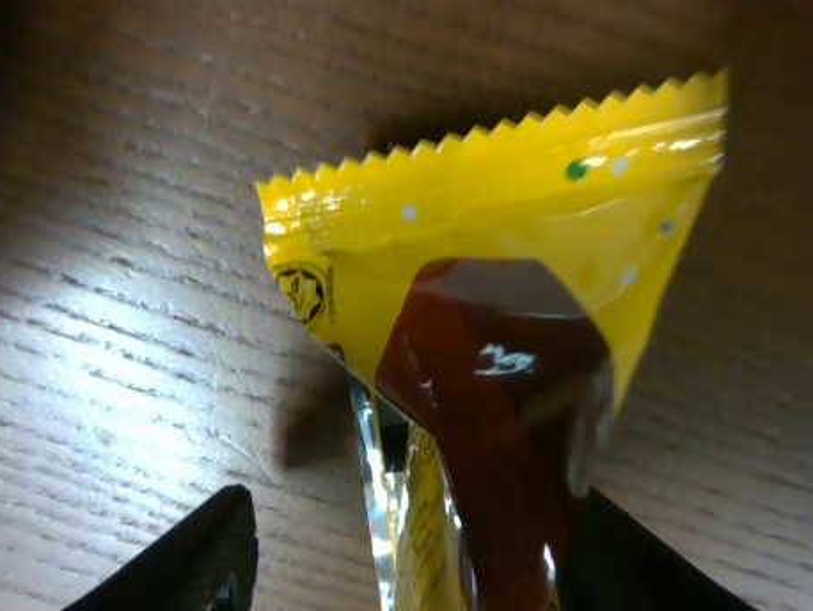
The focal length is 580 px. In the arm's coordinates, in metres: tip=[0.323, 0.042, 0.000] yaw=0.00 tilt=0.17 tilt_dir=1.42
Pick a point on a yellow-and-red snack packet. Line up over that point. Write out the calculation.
Yellow-and-red snack packet: at (508, 338)
Where the gripper would land: (393, 497)
Gap right in the image ≈ 0.017 m
Gap up in the image ≈ 0.034 m
Image right, in the arm's axes = (cos(yaw), sin(yaw)) = (cos(0.00), sin(0.00)) = (1.000, 0.000)
Image up, in the arm's axes = (-sin(yaw), cos(yaw)) = (0.000, 1.000)
Move = gap right × image right + gap up × image up = 0.017 × (1.000, 0.000) + 0.034 × (0.000, 1.000) = (0.017, 0.034) m
Goal = tip + move = (0.323, 0.042) + (0.017, 0.034) = (0.340, 0.076) m
Distance to move = √(0.017² + 0.034²) = 0.038 m
Already lined up (within 0.02 m)? 0.038 ≥ 0.02, so no
